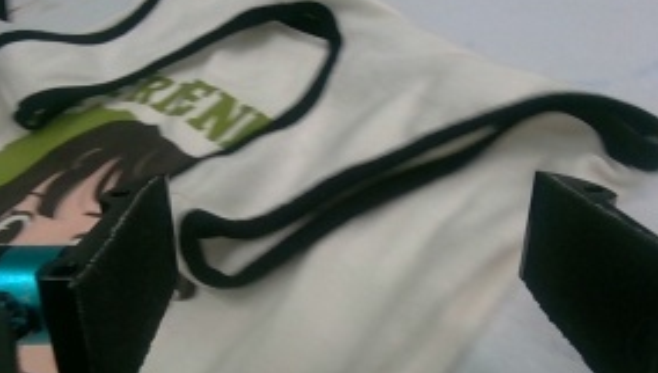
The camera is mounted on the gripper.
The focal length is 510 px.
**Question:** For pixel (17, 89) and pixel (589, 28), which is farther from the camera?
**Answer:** pixel (17, 89)

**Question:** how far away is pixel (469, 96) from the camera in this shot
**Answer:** 0.191 m

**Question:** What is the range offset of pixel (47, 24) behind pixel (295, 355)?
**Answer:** 0.247 m

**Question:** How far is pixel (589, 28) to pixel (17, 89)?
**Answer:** 0.288 m

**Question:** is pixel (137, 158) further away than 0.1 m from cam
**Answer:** yes

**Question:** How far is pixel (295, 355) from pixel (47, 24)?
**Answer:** 0.366 m

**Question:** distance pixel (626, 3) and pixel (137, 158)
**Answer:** 0.231 m

